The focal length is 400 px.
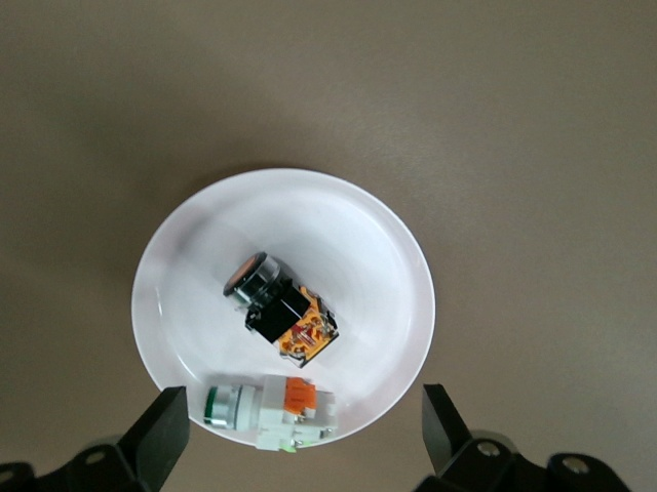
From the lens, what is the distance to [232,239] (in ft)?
0.804

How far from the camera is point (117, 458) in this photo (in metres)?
0.103

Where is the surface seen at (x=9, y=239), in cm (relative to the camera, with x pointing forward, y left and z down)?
(23.9, 19.5, -0.5)

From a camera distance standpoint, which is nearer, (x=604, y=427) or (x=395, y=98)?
(x=395, y=98)

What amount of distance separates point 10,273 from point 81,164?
84 millimetres

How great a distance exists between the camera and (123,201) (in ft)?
0.781

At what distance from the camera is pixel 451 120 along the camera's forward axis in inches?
9.40

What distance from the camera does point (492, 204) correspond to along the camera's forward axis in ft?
0.830

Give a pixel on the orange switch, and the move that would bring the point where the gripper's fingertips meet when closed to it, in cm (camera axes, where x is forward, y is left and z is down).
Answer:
(278, 308), offset (6.4, 1.9, -2.5)

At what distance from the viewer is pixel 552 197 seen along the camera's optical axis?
0.254 metres

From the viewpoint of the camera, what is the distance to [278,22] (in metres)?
0.220

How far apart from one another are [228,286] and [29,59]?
6.51 inches

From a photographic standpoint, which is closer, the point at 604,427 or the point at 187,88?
the point at 187,88

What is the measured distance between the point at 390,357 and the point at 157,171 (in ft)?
0.622

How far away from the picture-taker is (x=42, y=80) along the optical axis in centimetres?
21.9

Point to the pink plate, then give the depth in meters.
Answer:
[380,265], 0.253 meters

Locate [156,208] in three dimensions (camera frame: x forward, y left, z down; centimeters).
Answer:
(24.1, 10.6, -2.4)

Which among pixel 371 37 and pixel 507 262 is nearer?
pixel 371 37

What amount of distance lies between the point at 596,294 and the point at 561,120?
0.404 ft
